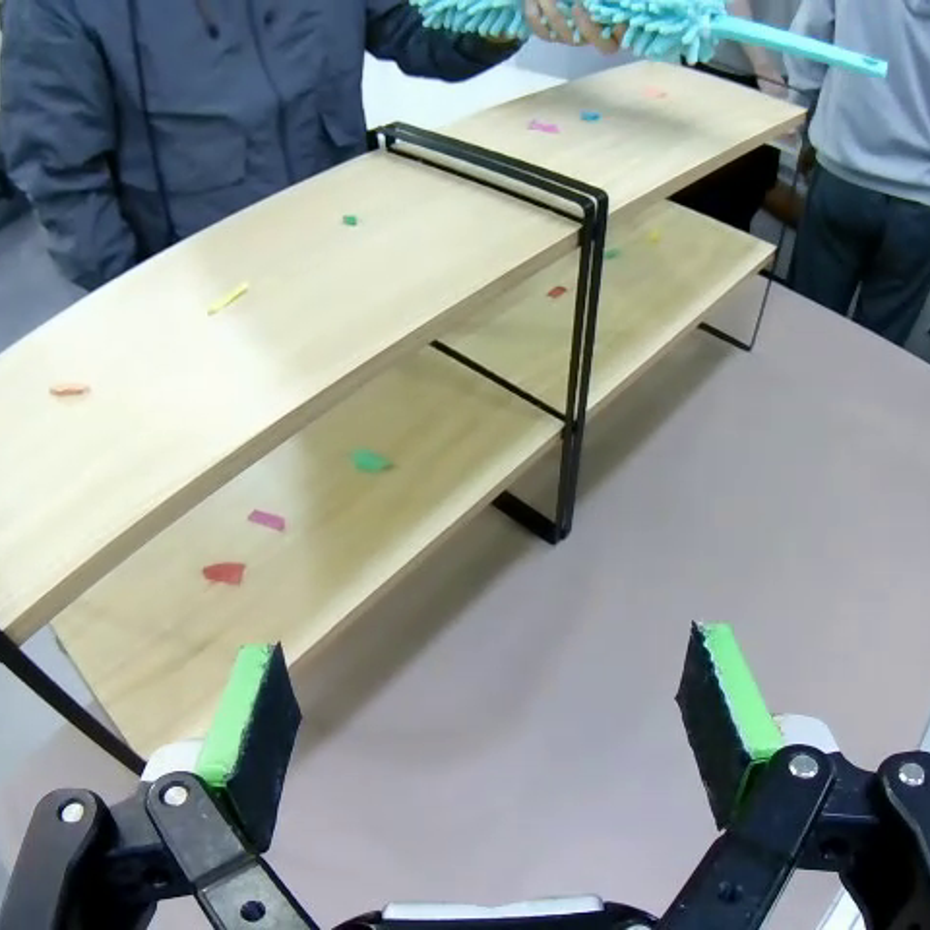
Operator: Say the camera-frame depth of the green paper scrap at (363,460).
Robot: 53.7cm
